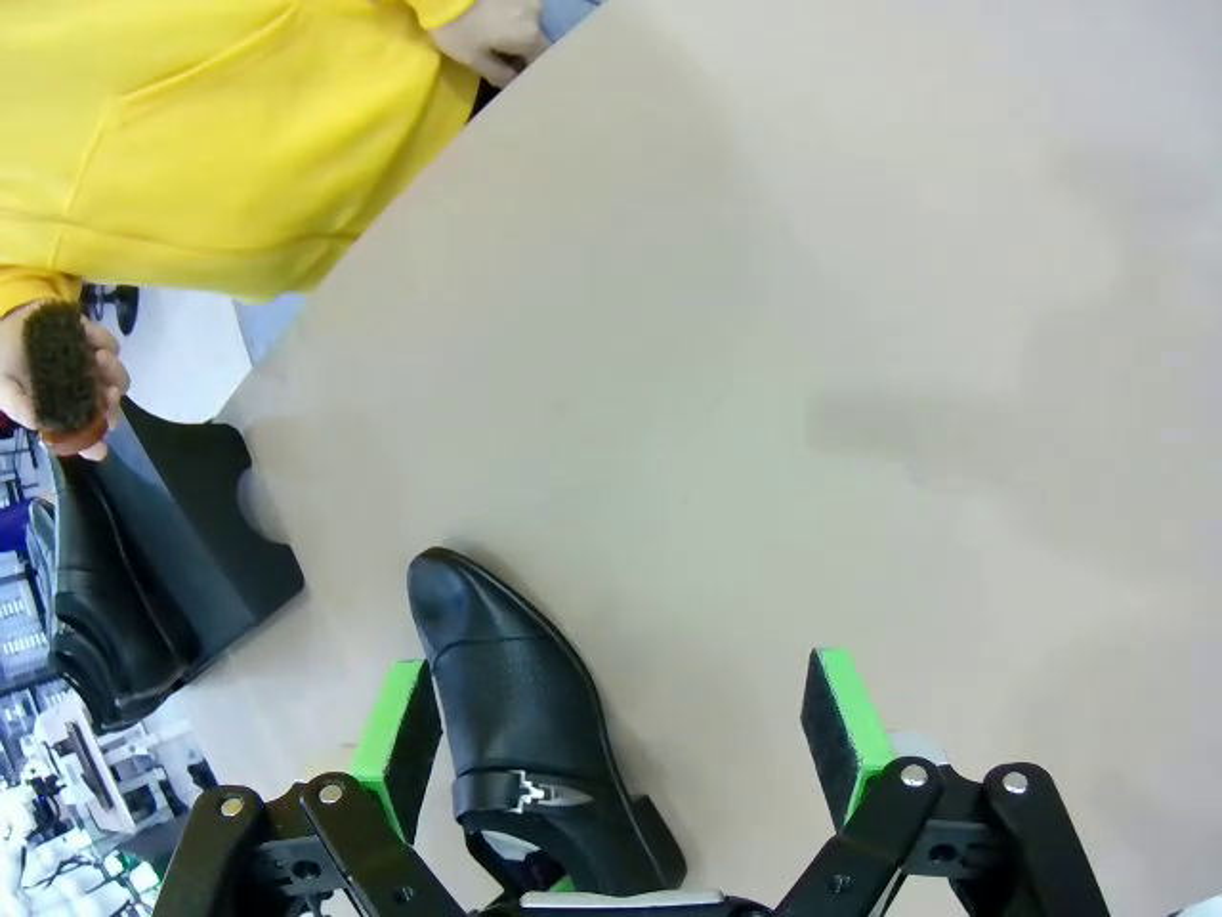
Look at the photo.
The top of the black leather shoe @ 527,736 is 8.7 cm above the work surface.
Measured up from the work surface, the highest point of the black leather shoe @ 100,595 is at 17.1 cm.
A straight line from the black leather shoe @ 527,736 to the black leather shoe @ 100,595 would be 44.7 cm long.
